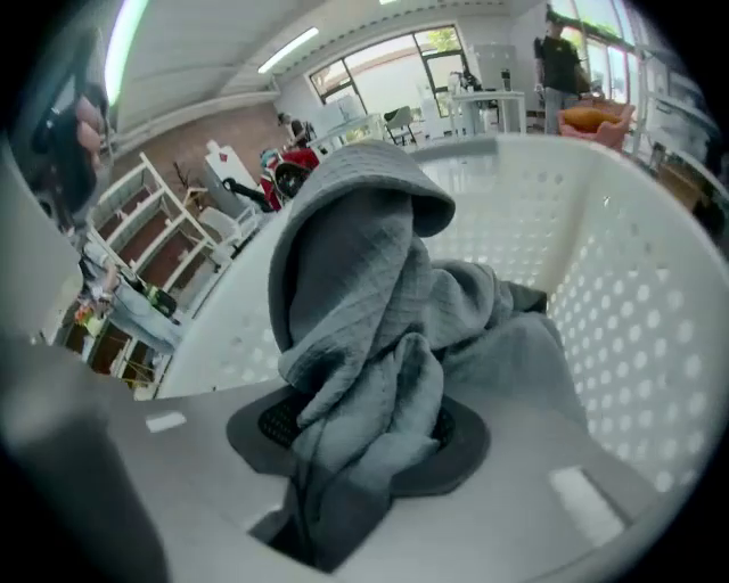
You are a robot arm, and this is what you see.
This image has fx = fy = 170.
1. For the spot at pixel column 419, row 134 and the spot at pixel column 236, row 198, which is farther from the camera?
spot at pixel column 419, row 134
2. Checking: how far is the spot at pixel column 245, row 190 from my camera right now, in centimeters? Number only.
188
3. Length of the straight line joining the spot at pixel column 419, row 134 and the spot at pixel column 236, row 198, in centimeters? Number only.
397
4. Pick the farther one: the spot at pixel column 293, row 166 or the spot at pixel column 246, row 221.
spot at pixel column 246, row 221
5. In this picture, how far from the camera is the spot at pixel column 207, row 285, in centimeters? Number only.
190
